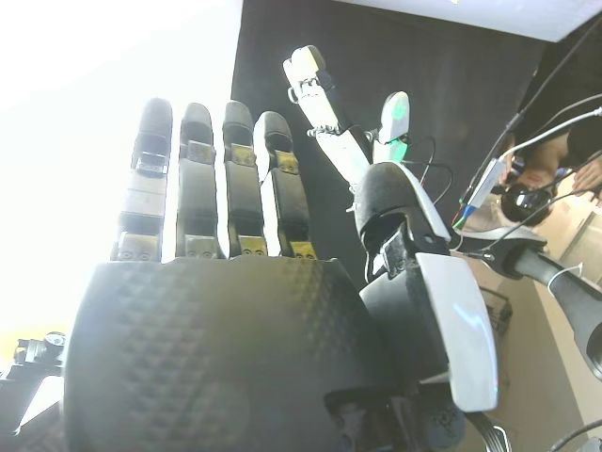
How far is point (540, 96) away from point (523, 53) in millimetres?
115

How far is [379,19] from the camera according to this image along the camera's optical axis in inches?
27.09

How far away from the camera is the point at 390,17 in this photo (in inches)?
26.98

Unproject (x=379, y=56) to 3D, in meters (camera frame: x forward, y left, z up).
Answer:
(0.712, -0.187, 0.453)

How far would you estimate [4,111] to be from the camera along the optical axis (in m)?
0.39

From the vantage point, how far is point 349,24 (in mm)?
695

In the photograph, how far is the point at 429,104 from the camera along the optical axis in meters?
0.73

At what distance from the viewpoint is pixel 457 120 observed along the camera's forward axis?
0.74m

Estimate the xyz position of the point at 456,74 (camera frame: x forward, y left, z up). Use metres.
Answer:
(0.709, -0.376, 0.409)

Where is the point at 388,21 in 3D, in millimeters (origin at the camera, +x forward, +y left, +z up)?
(689, -206, 526)

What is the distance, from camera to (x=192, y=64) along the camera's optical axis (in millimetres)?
549

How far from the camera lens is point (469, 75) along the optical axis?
0.71 meters

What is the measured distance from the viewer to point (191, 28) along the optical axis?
513 mm
